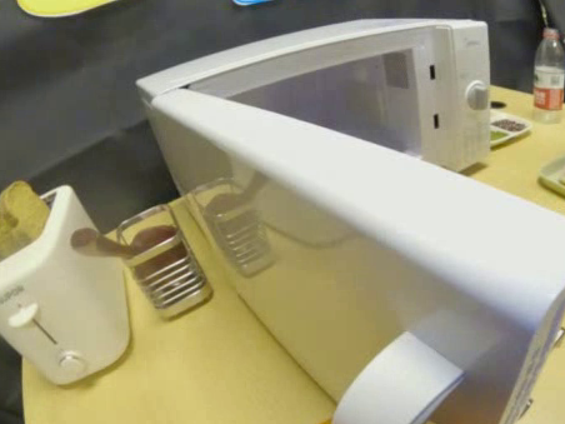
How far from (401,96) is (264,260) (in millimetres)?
402

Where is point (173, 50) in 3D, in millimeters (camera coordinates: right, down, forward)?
(-228, -354, 705)

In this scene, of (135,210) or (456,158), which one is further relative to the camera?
(135,210)

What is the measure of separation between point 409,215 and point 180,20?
77.1 cm

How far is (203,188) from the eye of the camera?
27.3 centimetres

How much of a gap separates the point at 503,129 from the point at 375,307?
693 mm

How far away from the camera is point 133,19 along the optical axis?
2.091ft

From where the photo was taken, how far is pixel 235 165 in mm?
174

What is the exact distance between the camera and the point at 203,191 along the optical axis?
0.926 feet

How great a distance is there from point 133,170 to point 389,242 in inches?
27.86

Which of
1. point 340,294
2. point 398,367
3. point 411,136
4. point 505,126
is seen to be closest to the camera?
point 398,367

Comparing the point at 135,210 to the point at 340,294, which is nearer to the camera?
the point at 340,294

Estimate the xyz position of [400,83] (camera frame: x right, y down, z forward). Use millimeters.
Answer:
(152, -203, 503)

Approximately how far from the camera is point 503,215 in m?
0.086

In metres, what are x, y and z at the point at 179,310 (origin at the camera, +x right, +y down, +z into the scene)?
(-0.134, 0.135, 0.476)

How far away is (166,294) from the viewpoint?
0.463 metres

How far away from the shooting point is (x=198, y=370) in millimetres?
394

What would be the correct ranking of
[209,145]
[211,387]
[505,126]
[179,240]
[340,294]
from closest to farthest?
1. [340,294]
2. [209,145]
3. [211,387]
4. [179,240]
5. [505,126]

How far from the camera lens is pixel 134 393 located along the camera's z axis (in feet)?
1.256

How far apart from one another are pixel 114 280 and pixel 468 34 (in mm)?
596

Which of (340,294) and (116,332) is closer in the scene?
(340,294)

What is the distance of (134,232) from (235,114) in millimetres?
325

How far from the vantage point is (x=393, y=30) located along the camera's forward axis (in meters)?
0.408
